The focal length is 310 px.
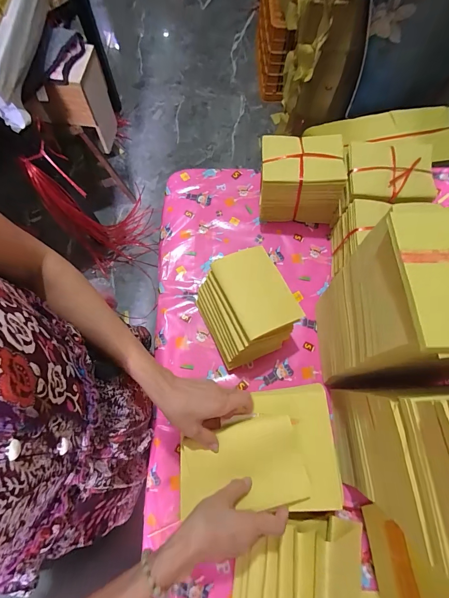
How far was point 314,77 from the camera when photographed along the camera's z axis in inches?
47.28

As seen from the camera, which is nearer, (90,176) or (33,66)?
(33,66)

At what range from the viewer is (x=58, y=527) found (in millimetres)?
284

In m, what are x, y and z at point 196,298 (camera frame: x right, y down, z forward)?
(-0.060, -0.001, 0.653)

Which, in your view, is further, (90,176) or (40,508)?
(90,176)

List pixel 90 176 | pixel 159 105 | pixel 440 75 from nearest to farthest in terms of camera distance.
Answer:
pixel 440 75 < pixel 90 176 < pixel 159 105

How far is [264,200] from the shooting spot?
647mm

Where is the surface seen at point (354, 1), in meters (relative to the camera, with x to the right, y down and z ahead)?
(0.369, -0.845, 0.875)

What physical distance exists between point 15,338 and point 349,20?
1.233m

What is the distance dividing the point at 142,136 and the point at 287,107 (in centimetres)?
79.5

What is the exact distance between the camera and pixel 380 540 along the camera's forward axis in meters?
0.513

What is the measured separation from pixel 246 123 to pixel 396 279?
1685 millimetres

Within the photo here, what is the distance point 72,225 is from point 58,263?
103.7cm

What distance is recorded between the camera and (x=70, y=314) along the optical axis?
1.198 ft

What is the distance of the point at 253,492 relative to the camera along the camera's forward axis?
1.391ft

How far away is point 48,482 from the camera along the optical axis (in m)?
0.245

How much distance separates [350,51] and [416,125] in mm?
340

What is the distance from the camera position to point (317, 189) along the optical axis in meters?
0.600

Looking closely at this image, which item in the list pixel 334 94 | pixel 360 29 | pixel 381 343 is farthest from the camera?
pixel 334 94

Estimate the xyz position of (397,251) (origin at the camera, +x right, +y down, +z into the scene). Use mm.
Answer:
(187, -51, 332)

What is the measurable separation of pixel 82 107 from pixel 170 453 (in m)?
1.164

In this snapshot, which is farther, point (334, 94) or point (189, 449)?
point (334, 94)

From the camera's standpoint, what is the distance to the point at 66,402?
0.874ft
